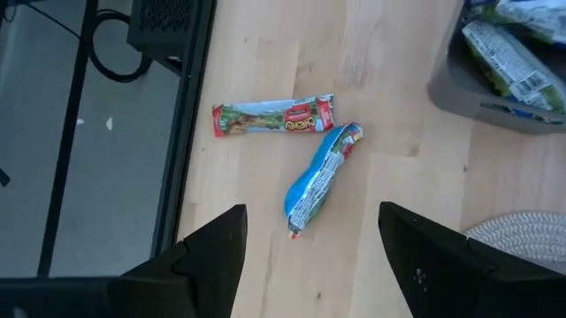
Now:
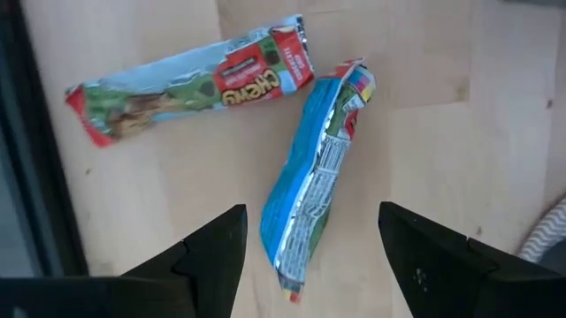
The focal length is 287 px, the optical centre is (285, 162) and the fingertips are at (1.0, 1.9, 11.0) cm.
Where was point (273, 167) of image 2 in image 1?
[301, 166]
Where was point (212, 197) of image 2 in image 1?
[264, 177]
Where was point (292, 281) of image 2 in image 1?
[295, 227]
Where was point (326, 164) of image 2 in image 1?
[328, 167]
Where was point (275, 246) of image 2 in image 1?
[291, 207]
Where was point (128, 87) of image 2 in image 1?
[242, 110]
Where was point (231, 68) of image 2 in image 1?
[293, 111]
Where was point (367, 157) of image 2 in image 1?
[354, 175]
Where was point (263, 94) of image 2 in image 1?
[305, 128]
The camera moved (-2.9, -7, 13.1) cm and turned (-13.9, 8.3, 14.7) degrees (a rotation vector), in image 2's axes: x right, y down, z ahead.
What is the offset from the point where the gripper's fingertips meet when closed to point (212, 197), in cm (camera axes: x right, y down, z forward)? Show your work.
In image 1: (264, 177)
Lens distortion: small
Without the rotation = (264, 177) rotated by (13.9, -8.3, -14.7) degrees = (217, 117)
Shift in y = 117 - 197 = -80 px
Pixels from centre = 117 - 162 = -45 px
Depth = (focal length · move down - pixels from centre · move ahead) / shift = (287 · (-7) - (-45) · 13.1) / (-80) = (-2009 - (-589.5)) / (-80) = -1419.5 / (-80) = 17.7 cm
Right of the camera = (x - centre x) · depth / focal length = (212 - 285) · 17.7 / 287 = -4.5 cm
Down from the camera = (y - centre y) · depth / focal length = (197 - 162) · 17.7 / 287 = 2.2 cm
From the fingertips = (right, down, depth) - fingertips = (-4.5, 2.2, 17.7) - (1.0, 1.9, 11.0) = (-5.5, 0.3, 6.7) cm
Between the fingers? no
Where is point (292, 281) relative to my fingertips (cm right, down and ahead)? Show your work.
In image 1: (295, 227)
Lens distortion: small
Without the rotation = (295, 227) rotated by (13.9, -8.3, -14.7) degrees = (261, 158)
Shift in y = 158 - 281 = -123 px
Pixels from centre = 158 - 162 = -4 px
Depth = (focal length · move down - pixels from centre · move ahead) / shift = (287 · (-7) - (-4) · 13.1) / (-123) = (-2009 - (-52.4)) / (-123) = -1956.6 / (-123) = 15.9 cm
Right of the camera = (x - centre x) · depth / focal length = (292 - 285) · 15.9 / 287 = 0.4 cm
Down from the camera = (y - centre y) · depth / focal length = (281 - 162) · 15.9 / 287 = 6.6 cm
From the fingertips = (right, down, depth) - fingertips = (0.4, 6.6, 15.9) - (1.0, 1.9, 11.0) = (-0.6, 4.7, 4.9) cm
Between the fingers? no
